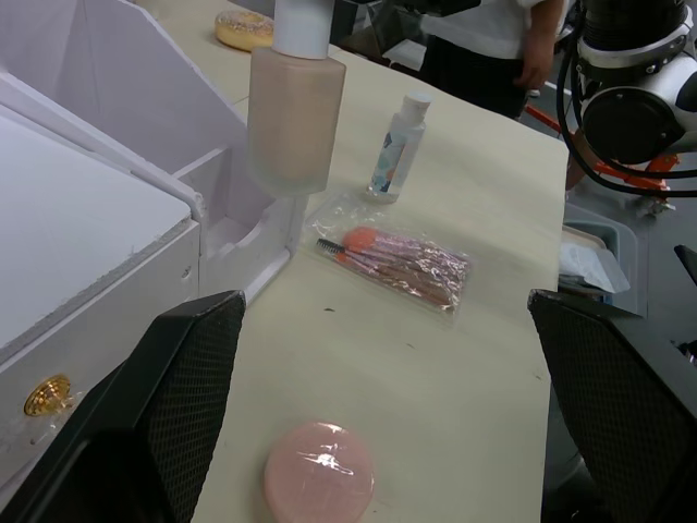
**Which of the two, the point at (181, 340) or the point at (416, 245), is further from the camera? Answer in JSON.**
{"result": "point at (416, 245)"}

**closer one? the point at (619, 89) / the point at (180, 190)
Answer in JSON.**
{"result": "point at (180, 190)"}

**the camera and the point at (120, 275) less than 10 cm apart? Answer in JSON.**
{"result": false}

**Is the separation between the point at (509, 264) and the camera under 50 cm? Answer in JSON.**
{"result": true}

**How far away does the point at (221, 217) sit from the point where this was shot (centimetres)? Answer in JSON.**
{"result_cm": 31.2}

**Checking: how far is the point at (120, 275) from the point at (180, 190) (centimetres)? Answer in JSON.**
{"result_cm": 4.4}

